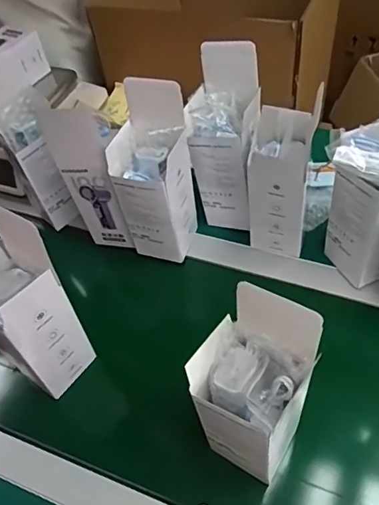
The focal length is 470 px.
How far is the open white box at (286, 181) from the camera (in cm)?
59.7
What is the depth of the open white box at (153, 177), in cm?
60.3
